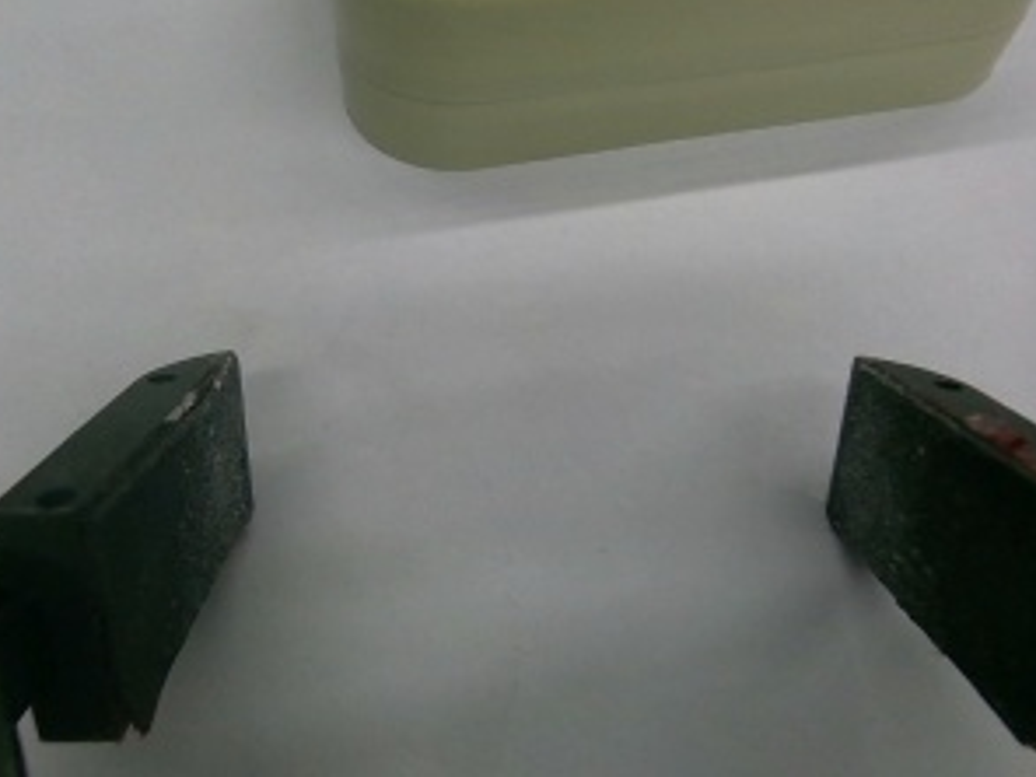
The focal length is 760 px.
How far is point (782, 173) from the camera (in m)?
0.129
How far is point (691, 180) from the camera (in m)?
0.128
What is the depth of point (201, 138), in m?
0.133
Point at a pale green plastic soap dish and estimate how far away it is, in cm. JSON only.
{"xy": [533, 47], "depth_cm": 11.3}
